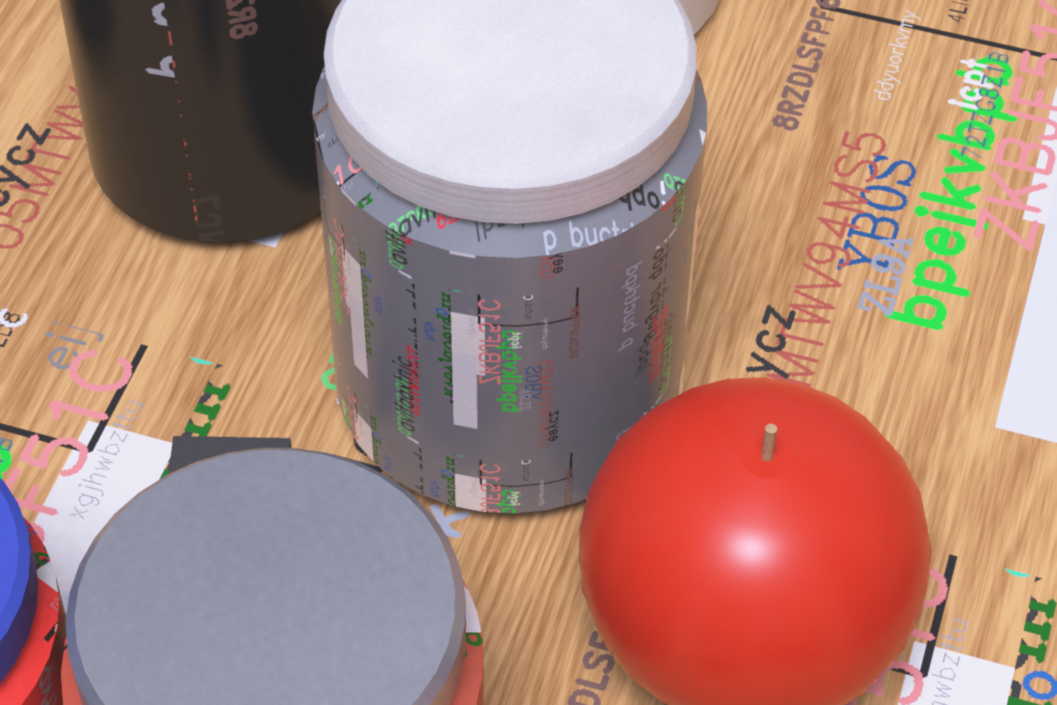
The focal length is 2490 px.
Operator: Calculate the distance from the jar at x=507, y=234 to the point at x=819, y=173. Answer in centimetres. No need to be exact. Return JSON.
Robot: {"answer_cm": 18}
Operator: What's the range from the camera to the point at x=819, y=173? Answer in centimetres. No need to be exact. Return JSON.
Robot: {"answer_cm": 68}
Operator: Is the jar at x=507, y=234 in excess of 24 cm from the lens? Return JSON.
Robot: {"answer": true}
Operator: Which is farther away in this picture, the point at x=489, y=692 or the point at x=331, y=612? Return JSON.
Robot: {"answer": "point at x=489, y=692"}
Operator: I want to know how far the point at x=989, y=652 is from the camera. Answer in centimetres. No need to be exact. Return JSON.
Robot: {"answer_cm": 59}
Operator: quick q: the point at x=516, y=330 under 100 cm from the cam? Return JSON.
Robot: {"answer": true}
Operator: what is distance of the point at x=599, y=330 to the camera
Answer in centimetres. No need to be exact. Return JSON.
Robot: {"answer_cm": 56}
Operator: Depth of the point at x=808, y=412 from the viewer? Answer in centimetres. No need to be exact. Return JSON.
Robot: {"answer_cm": 54}
